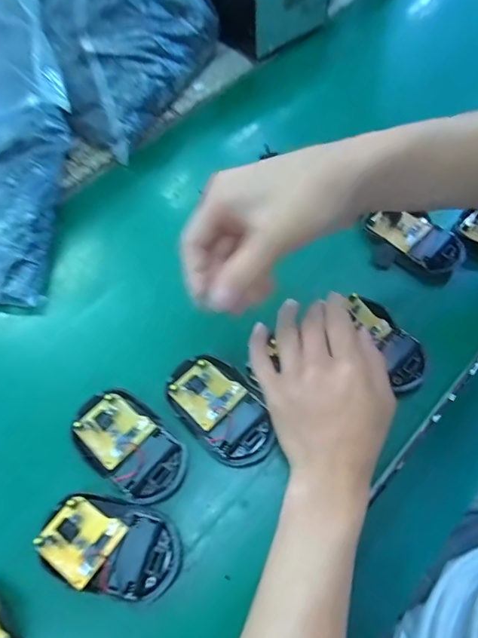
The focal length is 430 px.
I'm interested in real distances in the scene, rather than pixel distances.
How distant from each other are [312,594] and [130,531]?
0.127 metres

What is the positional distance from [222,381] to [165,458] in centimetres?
7.3

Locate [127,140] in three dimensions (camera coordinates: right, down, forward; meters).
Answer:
(-0.118, -0.188, 0.468)

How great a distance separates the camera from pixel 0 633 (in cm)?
27.5

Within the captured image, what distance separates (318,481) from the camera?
0.275 metres

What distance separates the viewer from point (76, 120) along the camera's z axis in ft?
1.565

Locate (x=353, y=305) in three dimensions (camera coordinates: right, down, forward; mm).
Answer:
(97, -11, 366)

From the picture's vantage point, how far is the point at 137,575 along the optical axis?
0.282m

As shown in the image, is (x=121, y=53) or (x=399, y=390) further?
(x=121, y=53)

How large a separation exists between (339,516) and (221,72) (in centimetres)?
52.7

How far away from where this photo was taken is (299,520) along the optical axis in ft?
0.872

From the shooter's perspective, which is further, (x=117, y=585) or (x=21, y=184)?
(x=21, y=184)

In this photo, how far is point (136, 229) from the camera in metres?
0.616

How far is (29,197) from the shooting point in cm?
40.8

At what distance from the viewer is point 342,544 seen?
0.856 feet

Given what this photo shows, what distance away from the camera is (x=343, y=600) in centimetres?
24.8

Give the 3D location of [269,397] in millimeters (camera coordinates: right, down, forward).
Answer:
(22, 56, 302)

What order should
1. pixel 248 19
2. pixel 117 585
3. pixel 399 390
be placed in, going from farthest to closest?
1. pixel 248 19
2. pixel 399 390
3. pixel 117 585

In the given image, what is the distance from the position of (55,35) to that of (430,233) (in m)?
0.426

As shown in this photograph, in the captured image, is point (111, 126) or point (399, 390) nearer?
point (399, 390)

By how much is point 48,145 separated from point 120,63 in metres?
0.118

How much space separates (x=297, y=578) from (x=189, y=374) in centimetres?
16.7

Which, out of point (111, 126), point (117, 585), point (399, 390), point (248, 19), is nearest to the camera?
point (117, 585)
